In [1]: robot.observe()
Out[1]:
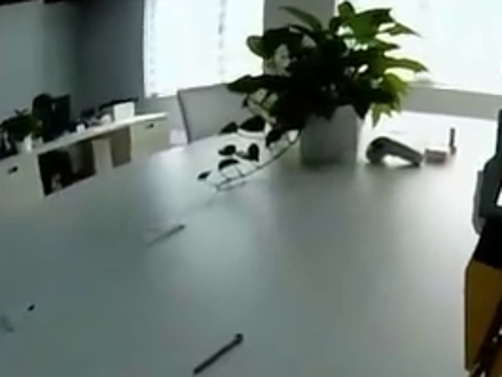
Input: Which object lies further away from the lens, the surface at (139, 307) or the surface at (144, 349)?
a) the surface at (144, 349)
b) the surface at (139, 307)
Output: b)
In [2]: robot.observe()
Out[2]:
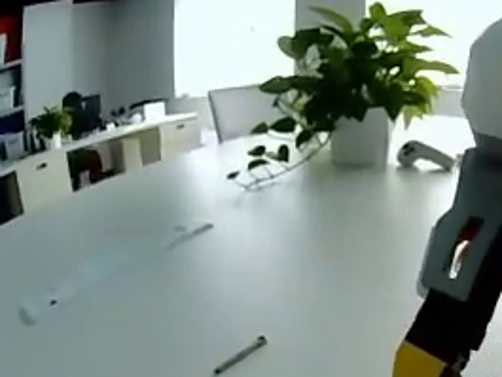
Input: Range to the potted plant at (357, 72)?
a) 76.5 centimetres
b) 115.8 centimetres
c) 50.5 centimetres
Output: a)
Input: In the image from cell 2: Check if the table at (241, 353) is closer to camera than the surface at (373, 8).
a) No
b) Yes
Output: b)
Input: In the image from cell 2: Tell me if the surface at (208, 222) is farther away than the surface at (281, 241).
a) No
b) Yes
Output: b)
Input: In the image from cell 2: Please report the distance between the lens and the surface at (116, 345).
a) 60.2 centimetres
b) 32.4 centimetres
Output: b)
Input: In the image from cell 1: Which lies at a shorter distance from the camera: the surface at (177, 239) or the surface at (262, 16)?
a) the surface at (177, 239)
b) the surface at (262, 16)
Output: a)
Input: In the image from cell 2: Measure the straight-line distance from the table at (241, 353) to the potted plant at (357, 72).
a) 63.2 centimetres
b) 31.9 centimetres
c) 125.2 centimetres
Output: a)
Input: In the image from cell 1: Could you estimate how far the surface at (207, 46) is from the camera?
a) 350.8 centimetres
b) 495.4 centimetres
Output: a)
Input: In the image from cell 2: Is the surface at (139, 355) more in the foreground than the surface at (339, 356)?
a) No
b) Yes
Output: a)
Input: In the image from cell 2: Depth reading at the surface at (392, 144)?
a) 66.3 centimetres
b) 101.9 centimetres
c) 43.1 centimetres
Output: b)
